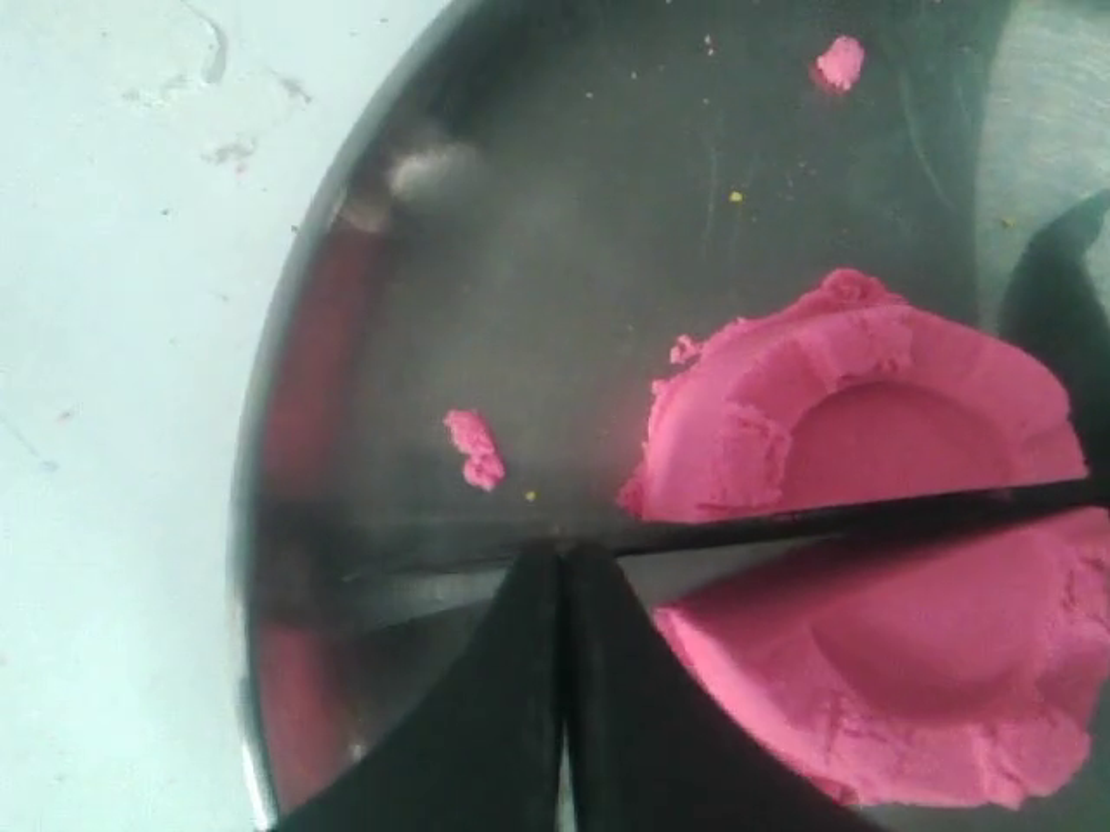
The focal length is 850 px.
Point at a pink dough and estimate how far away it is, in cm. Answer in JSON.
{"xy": [483, 468], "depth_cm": 14.8}
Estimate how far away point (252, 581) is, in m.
0.138
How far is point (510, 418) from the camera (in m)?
0.150
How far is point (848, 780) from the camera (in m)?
0.116
